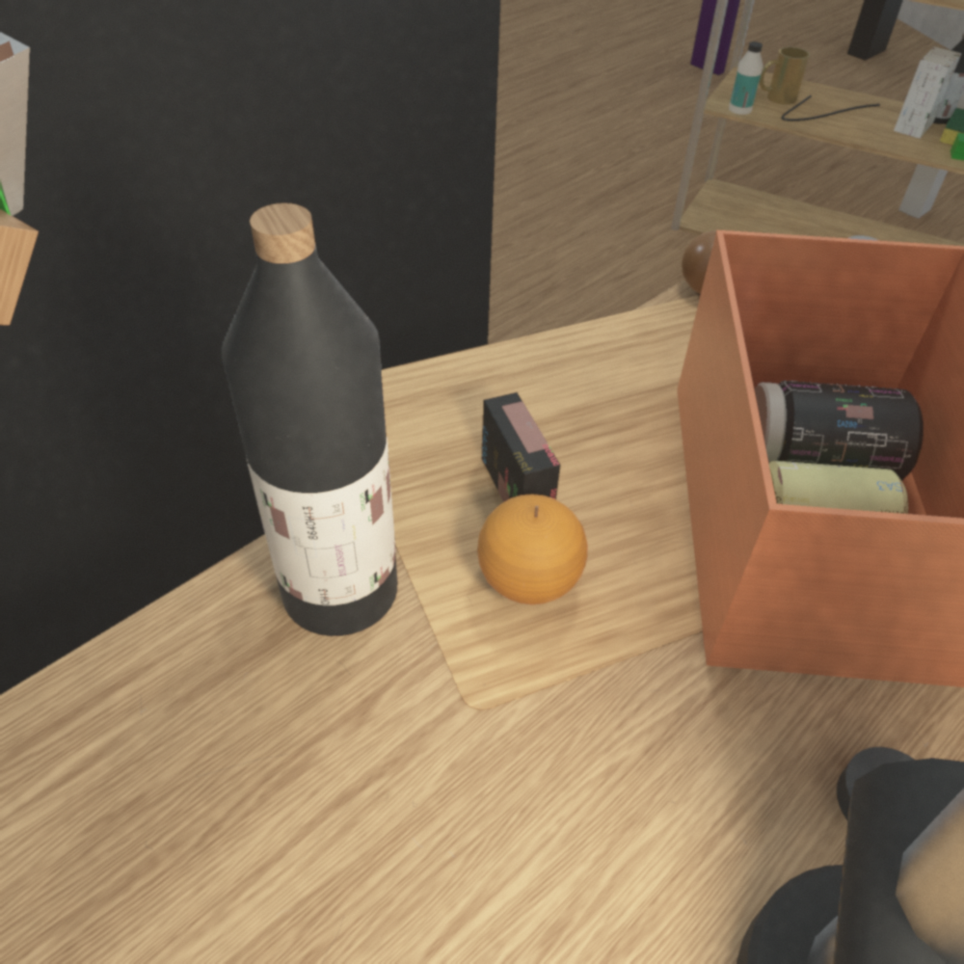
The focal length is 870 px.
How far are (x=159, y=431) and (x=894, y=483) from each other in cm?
77.4

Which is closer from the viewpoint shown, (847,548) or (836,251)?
(847,548)

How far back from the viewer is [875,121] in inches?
79.44

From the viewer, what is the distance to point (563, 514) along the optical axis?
62.3 cm

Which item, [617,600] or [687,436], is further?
[687,436]

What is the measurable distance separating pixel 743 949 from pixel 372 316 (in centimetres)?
87.4

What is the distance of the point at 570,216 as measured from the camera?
230.3 centimetres

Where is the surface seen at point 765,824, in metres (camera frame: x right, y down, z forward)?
(0.178, 0.215, 0.546)

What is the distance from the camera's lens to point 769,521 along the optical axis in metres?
0.505

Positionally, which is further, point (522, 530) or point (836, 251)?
point (836, 251)

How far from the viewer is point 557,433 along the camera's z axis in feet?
2.563

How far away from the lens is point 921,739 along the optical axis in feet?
1.930

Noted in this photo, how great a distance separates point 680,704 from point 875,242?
399mm

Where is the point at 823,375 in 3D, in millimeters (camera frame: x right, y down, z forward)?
(312, -97, 793)

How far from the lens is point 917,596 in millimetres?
544

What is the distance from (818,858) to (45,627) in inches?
35.67

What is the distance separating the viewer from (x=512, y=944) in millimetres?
496
